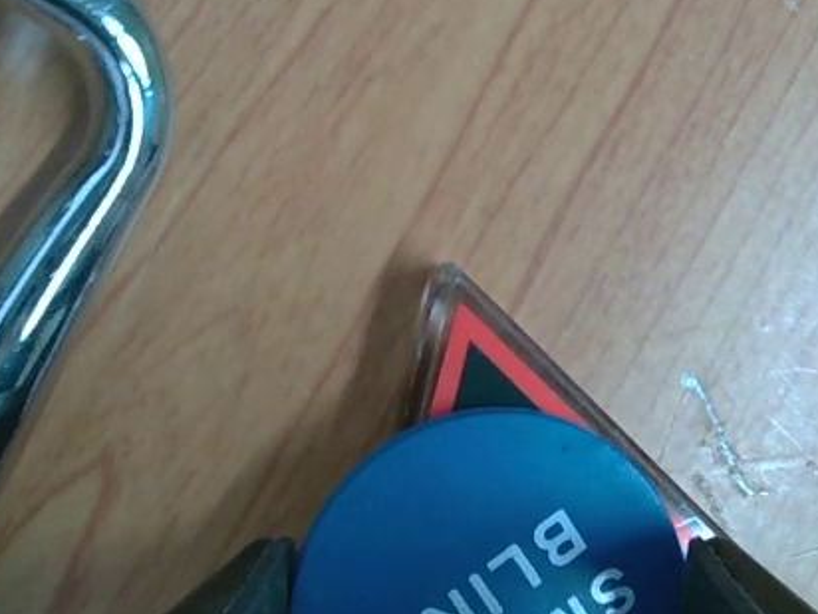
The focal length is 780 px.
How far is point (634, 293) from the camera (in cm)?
10.9
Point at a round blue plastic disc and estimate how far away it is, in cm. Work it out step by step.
Position in the image: (489, 583)
Edge pixels: (294, 595), (680, 595)
Apparent span = 680 - 294 = 386 px
Physical span: about 4.0 cm
Distance from the camera = focal length * physical span / apparent span = 780 * 4.0 / 386 = 8.1 cm
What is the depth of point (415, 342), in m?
0.10
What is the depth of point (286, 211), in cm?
10.0
